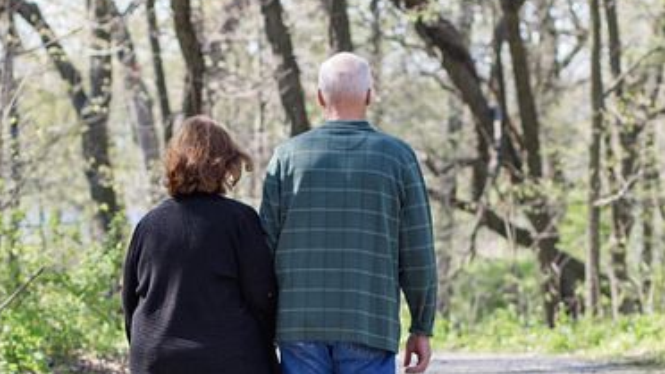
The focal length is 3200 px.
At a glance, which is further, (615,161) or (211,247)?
(615,161)

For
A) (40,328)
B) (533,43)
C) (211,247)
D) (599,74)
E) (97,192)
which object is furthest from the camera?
(533,43)

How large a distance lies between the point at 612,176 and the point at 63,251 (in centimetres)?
2089

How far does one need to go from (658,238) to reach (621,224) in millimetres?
4828

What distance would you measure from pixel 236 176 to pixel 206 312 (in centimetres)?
59

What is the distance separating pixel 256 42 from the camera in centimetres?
5018

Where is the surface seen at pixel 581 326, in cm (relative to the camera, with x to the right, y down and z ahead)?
(274, 153, 3516)

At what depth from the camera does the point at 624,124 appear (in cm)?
4242

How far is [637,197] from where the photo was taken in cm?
4657

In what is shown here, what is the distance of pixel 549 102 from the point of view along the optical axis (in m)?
65.1

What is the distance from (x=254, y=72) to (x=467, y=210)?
13.7 feet

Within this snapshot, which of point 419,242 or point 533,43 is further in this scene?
point 533,43

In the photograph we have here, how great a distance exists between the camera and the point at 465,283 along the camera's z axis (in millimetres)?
70389

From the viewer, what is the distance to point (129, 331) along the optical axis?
1140 cm

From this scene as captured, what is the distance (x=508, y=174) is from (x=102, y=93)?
7181mm

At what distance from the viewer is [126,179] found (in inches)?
2566

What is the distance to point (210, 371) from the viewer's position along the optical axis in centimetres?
1095

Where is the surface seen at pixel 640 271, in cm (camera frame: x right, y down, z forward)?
(355, 97, 3694)

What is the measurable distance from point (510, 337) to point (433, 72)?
92.8ft

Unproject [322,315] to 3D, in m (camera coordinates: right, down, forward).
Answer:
(-0.03, 0.45, 11.23)

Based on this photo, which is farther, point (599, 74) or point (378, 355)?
point (599, 74)

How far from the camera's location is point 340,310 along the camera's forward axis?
1121 centimetres

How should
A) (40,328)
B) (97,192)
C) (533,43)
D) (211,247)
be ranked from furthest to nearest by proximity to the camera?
(533,43), (97,192), (40,328), (211,247)
